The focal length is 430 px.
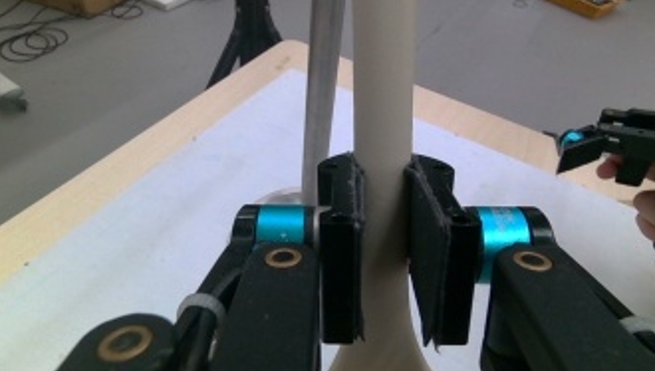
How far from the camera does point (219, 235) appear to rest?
0.408 m

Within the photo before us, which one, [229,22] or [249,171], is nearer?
[249,171]

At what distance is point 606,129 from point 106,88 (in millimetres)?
1649

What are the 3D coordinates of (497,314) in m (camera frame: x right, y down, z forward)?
(0.029, 0.022, 0.073)

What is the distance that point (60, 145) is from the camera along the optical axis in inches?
53.34

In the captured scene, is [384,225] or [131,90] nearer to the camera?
[384,225]

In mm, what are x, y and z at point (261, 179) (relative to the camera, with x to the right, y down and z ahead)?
(-70, -7, 462)

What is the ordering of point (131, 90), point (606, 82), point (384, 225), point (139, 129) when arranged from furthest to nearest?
point (606, 82) > point (131, 90) > point (139, 129) > point (384, 225)

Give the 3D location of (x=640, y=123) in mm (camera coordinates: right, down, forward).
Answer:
(239, -47, 318)

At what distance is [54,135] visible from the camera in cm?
138.4

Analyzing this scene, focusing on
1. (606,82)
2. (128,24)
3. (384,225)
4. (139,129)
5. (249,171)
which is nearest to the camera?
(384,225)

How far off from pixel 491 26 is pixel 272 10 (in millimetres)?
1226

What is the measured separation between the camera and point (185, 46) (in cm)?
182.8

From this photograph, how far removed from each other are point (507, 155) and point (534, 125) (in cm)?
140.6

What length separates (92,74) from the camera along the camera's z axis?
5.345 ft

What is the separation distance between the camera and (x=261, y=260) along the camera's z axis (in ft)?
0.229

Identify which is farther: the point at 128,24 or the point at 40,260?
the point at 128,24

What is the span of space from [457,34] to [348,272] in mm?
2453

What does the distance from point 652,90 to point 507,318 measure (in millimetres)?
2594

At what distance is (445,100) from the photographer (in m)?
0.630

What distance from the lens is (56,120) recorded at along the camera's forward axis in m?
1.433

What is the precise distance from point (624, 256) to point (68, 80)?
1768mm

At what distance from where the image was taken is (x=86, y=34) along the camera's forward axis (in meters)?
1.813
